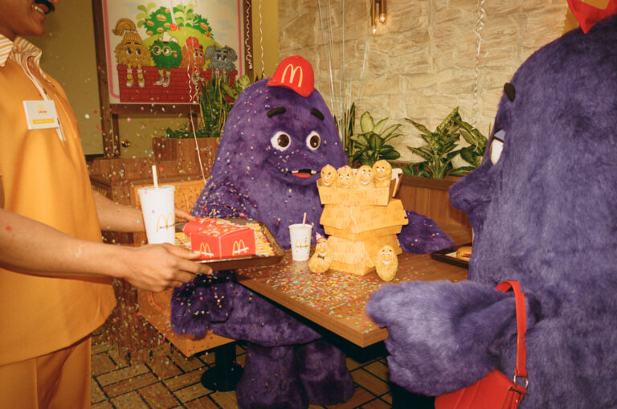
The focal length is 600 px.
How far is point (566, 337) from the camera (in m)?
1.28
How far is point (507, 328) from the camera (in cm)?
130.7
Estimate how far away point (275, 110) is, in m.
2.09
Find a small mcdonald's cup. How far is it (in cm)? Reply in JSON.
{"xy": [158, 213], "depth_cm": 157.5}
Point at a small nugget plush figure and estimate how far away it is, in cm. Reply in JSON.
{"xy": [386, 263], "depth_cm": 174.3}
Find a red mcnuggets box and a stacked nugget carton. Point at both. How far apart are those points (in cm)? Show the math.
Red mcnuggets box: pixel (221, 239), depth ~ 164.0 cm
Stacked nugget carton: pixel (360, 224), depth ~ 178.9 cm
Difference in the image plane ~ 39.4 cm
Depth difference = 178.9 - 164.0 = 14.9 cm
Total distance = sqrt(difference in the image plane**2 + depth difference**2) = sqrt(39.4**2 + 14.9**2) = 42.1 cm
